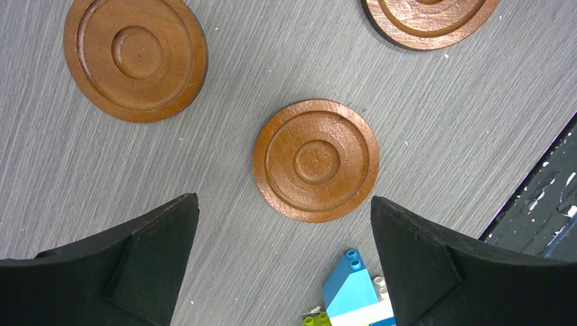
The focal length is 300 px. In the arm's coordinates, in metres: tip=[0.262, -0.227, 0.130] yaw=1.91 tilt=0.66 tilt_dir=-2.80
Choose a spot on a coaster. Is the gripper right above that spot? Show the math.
Coaster: at (315, 156)
Where the gripper would land: (285, 159)
Offset right in the picture ≈ 0.026 m
Offset up in the picture ≈ 0.002 m
Picture right, in the arm's axes = (cos(yaw), sin(yaw)) = (cos(1.91), sin(1.91)) = (-0.333, 0.943)
Picture up, in the arm's axes = (-sin(yaw), cos(yaw)) = (-0.943, -0.333)
Move = offset right × picture right + offset up × picture up = 0.026 × (-0.333, 0.943) + 0.002 × (-0.943, -0.333) = (-0.011, 0.024) m
New position = tip + move = (0.262, -0.227) + (-0.011, 0.024) = (0.251, -0.203) m
Distance to move = √((-0.011)² + 0.024²) = 0.026 m
Lined up (within 0.02 m)? 0.026 ≥ 0.02, so no
